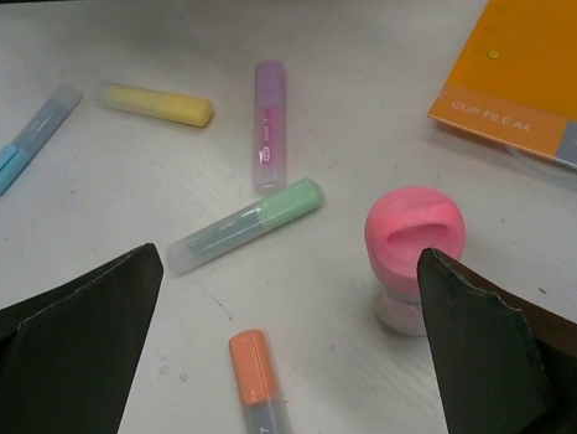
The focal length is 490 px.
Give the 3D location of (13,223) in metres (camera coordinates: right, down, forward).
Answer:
(-0.230, 0.006, 0.413)

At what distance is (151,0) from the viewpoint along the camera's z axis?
495mm

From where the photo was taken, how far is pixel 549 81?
327 mm

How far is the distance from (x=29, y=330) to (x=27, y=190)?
38.6cm

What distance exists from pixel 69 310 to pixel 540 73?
0.344 m

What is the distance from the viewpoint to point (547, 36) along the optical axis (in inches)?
13.69

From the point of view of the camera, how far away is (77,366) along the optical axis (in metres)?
0.100

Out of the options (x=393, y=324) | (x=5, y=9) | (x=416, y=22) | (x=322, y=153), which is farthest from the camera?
(x=5, y=9)

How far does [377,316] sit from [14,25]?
1.638 feet

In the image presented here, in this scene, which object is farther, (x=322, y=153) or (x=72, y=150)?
(x=72, y=150)

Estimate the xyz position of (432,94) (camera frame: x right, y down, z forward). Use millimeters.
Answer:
(112, -95, 369)

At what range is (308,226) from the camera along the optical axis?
34.7 cm

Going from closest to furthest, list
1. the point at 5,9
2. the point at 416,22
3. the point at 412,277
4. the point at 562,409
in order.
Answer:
the point at 562,409 < the point at 412,277 < the point at 416,22 < the point at 5,9

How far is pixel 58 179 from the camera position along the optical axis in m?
0.421

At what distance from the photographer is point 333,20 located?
1.395 ft

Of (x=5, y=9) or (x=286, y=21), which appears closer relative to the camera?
(x=286, y=21)

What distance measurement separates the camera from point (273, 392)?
0.295m

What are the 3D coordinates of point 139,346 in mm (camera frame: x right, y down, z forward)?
(-41, 36, 137)

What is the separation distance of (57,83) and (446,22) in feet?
1.200

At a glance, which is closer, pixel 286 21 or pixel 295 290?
pixel 295 290

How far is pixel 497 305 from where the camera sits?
0.096m

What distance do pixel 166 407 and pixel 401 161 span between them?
0.232 meters

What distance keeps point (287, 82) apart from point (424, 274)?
0.970 ft
